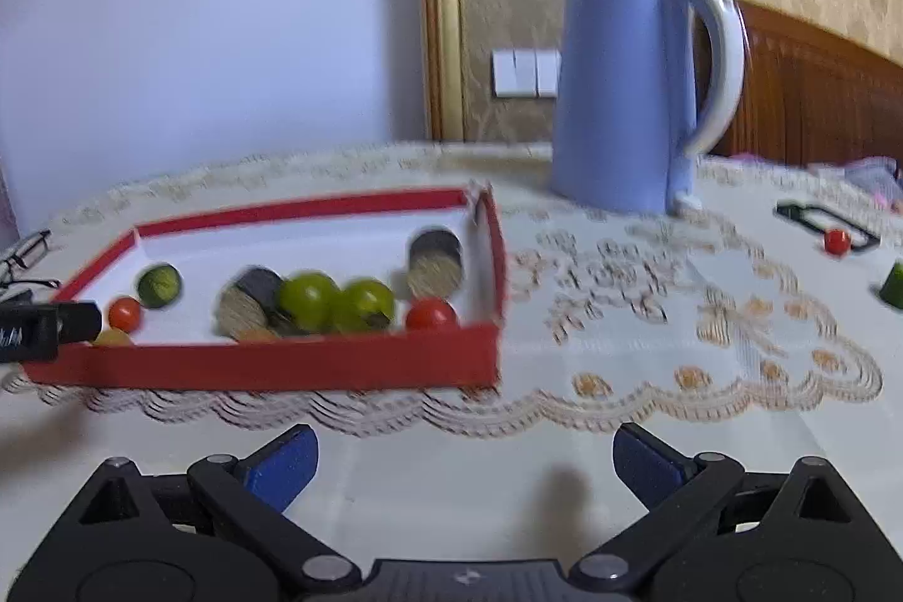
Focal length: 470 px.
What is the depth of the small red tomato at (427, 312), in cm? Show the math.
True span ~ 2.4 cm
Opposite edges: (406, 314), (454, 311)
Apparent span = sqrt((454 - 406)**2 + (314 - 311)**2) = 48 px
Depth = focal length * true span / apparent span = 470 * 2.4 / 48 = 23.5 cm
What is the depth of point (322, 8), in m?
0.796
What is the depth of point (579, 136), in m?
0.401
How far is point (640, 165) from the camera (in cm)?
38.2
